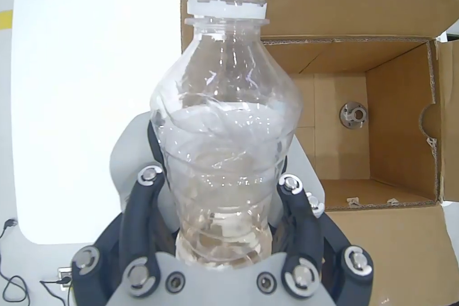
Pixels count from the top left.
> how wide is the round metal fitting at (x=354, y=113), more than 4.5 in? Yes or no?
No
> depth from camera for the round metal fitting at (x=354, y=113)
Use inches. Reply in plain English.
Measured from the camera, the round metal fitting at (x=354, y=113) is 17.6 in away.
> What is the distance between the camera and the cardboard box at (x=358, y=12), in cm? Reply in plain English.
Seen from the camera, the cardboard box at (x=358, y=12) lies at a depth of 24.7 cm.
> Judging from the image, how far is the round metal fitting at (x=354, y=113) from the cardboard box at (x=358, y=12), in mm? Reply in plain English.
The straight-line distance between the round metal fitting at (x=354, y=113) and the cardboard box at (x=358, y=12) is 253 mm.
